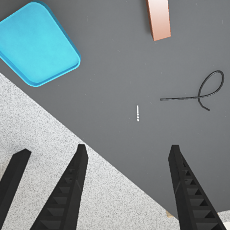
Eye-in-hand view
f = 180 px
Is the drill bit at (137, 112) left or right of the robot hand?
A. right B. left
A
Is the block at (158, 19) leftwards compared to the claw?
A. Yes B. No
B
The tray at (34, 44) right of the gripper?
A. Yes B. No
B
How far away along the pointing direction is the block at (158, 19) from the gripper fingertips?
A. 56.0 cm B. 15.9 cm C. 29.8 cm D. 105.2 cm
C
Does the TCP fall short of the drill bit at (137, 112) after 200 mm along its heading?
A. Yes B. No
A
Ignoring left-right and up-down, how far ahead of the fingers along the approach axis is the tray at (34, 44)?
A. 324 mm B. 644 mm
A
